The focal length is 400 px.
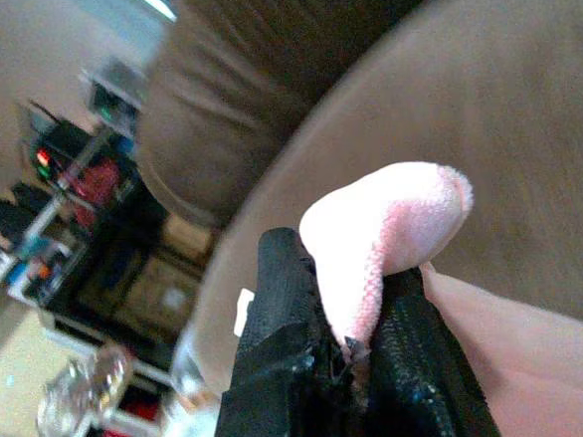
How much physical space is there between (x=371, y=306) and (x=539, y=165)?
6.59 inches

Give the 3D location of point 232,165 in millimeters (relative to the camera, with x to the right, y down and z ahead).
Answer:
(-108, -95, 740)

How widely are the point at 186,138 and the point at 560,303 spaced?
66.8 centimetres

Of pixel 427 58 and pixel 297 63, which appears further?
pixel 297 63

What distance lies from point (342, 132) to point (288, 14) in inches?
12.42

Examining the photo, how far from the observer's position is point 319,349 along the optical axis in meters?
0.057

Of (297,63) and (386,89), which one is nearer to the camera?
(386,89)

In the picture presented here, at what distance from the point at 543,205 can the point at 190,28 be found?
2.301 ft

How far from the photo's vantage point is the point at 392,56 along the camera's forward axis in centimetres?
40.0

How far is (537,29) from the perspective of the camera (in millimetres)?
230

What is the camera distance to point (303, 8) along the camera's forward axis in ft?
1.892

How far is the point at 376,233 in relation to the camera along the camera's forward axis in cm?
6.3

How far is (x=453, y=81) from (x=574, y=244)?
14.2cm

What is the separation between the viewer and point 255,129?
0.734m

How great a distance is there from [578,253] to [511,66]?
0.119 m

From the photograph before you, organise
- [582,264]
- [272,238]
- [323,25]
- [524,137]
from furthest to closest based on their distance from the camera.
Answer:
[323,25]
[524,137]
[582,264]
[272,238]

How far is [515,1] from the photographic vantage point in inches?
10.49

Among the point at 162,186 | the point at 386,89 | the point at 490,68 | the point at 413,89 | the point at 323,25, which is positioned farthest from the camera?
the point at 162,186

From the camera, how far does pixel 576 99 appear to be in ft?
0.615

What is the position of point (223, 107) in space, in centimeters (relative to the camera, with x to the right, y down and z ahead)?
(-12.2, -19.9, 72.8)

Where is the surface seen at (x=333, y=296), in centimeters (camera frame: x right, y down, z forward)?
(0.6, 1.2, 6.2)

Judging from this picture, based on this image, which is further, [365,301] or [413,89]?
[413,89]

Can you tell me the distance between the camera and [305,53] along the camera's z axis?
0.626m
